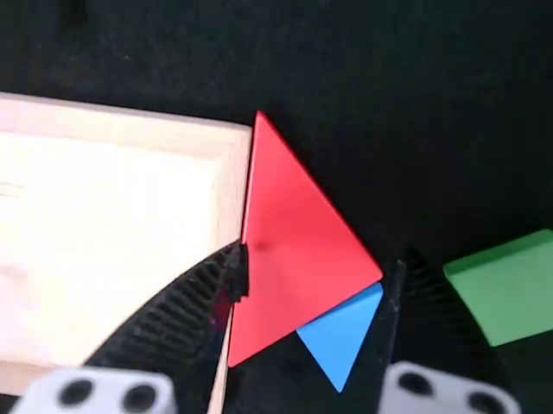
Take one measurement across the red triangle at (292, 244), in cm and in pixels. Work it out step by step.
Actual size ≈ 4.5 cm
Opposite edges: (242, 239), (369, 253)
Apparent size = sqrt((369 - 242)^2 + (253 - 239)^2) = 128 px
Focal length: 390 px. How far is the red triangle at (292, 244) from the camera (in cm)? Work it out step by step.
Distance = focal length * actual size / apparent size = 390 * 4.5 / 128 = 13.7 cm
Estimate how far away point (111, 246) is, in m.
0.14
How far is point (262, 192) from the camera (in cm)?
13.0
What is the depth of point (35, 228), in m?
0.14
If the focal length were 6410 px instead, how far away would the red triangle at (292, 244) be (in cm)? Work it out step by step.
Distance = focal length * actual size / apparent size = 6410 * 4.5 / 128 = 225.4 cm
